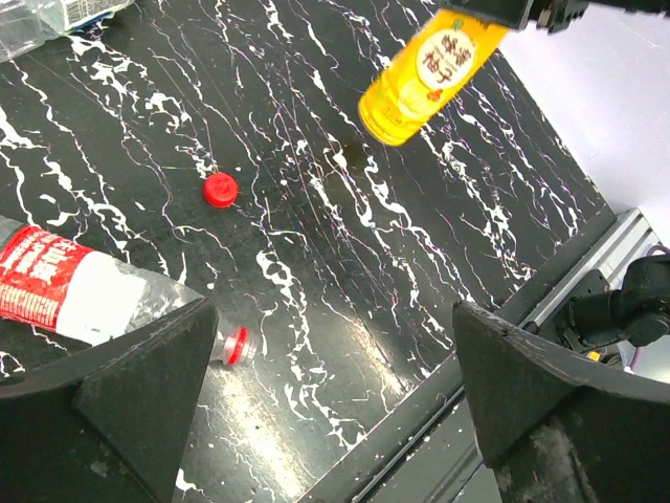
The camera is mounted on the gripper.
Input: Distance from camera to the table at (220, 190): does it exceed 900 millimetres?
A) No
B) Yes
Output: A
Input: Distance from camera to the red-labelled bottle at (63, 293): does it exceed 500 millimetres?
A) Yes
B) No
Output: B
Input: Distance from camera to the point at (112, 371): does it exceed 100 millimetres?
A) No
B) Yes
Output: A
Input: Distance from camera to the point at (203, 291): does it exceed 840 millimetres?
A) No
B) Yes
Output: A
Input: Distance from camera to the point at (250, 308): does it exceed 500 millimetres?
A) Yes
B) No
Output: B
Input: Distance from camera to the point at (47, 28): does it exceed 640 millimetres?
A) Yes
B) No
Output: B
